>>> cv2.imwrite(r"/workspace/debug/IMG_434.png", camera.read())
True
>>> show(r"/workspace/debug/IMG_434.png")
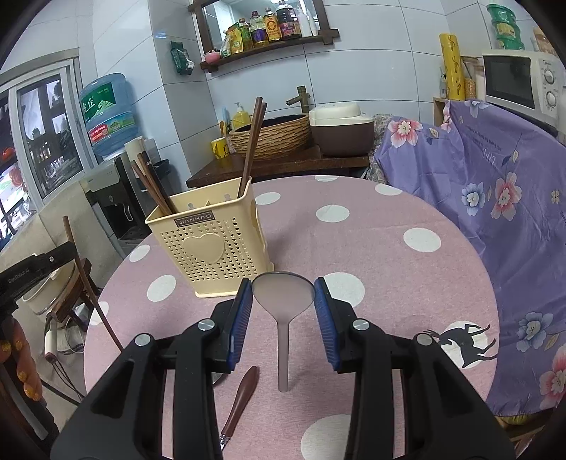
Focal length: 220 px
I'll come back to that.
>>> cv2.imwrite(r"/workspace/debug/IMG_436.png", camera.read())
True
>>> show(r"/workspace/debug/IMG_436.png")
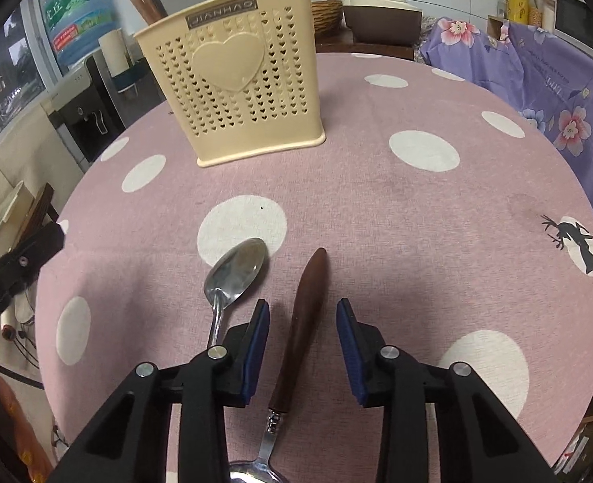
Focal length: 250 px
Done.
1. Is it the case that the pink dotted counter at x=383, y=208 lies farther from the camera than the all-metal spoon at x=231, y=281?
yes
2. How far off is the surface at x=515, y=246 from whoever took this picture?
around 0.132 m
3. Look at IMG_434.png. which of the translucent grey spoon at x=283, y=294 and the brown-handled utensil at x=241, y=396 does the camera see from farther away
the brown-handled utensil
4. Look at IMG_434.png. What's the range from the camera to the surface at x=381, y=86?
around 0.897 m
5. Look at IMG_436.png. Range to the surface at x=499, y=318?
around 0.108 m
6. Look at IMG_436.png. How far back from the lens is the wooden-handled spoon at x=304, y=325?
around 0.125 m
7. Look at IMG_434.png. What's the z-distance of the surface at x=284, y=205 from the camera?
around 0.529 m
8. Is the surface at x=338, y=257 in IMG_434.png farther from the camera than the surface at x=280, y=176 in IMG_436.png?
yes
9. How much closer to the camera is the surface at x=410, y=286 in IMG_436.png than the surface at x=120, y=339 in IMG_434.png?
0.132 m
